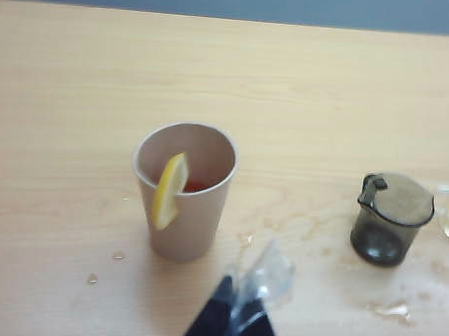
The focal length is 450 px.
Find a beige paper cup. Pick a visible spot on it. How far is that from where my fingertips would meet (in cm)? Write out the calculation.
Where the fingertips would meet: pixel (236, 294), depth ≈ 9.5 cm
Beige paper cup: pixel (187, 203), depth ≈ 30.6 cm
Ahead = object depth − fingertip depth = 30.6 − 9.5 = 21.1 cm
Right of the fingertips ≈ -5.4 cm
Down from the fingertips ≈ 2.2 cm
Distance = √(ahead² + right² + down²) = √(21.1² + (-5.4)² + 2.2²) = 21.9 cm
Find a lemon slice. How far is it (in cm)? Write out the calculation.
Location: (168, 191)
Edges: (157, 229), (181, 153)
Size in the image = √((181 − 157)² + (229 − 153)²) = 80 px
True size ≈ 4.9 cm
Distance from the camera = focal length × true size ÷ size in the image = 450 × 4.9 ÷ 80 = 27.6 cm
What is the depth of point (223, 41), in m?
0.661
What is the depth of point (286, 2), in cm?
181.3
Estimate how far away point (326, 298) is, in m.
0.355
